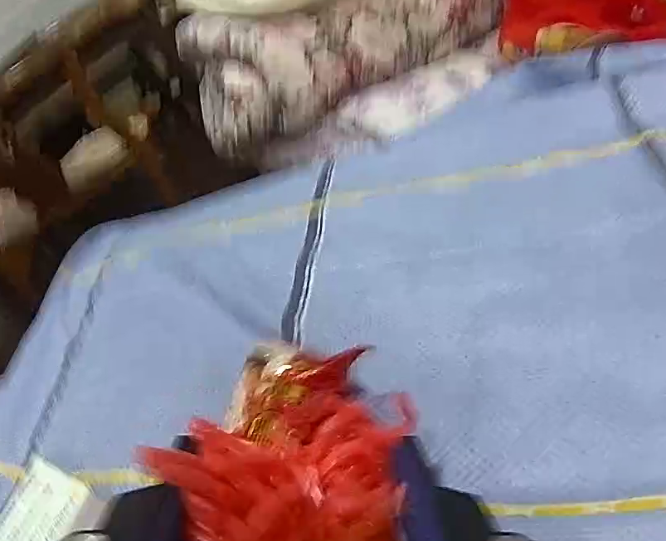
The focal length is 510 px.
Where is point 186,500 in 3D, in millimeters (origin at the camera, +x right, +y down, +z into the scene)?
(-28, 45, 89)

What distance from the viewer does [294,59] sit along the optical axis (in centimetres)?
75.6

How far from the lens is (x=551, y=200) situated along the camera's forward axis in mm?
190

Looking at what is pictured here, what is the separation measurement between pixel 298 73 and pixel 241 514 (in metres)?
0.757

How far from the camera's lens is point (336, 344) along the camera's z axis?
182mm

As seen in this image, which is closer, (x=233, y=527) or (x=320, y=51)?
(x=233, y=527)

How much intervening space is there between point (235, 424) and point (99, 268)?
0.765 ft

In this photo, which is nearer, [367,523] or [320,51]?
[367,523]

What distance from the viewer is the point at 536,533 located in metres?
0.106

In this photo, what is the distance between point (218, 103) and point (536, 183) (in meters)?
0.845

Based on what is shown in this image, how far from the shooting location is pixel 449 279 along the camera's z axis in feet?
0.603

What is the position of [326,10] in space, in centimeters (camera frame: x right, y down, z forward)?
(-0.5, -44.0, 78.4)

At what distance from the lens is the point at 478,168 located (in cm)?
22.6

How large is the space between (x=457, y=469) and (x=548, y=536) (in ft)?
0.107

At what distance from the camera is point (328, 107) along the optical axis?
791mm

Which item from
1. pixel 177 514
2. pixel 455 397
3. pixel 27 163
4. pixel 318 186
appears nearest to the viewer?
pixel 177 514

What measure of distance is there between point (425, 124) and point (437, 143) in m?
0.035

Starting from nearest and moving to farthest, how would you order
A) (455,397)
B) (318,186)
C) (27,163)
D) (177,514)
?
(177,514) → (455,397) → (318,186) → (27,163)

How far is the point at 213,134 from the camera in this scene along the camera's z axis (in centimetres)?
106.8

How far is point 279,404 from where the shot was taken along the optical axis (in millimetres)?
135

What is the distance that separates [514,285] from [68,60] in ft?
2.864

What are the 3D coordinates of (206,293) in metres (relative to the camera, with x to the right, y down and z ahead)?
(-0.061, 0.011, 0.244)

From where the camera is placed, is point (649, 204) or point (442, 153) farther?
point (442, 153)
